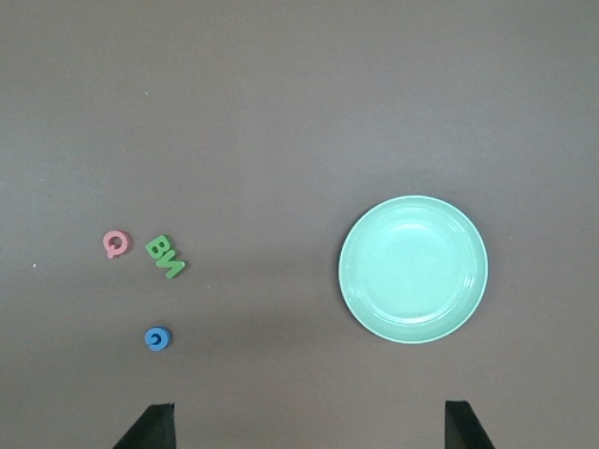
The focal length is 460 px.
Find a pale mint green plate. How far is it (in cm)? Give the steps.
Position in the image: (412, 270)
Endpoints: (339, 269), (487, 269)
Span in pixels = 487 - 339 = 148 px
Physical span ≈ 19.7 cm
Depth = focal length × physical span / span in pixels = 460 × 19.7 / 148 = 61.2 cm
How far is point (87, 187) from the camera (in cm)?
61.3
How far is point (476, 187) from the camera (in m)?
0.620
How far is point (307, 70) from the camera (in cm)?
60.2
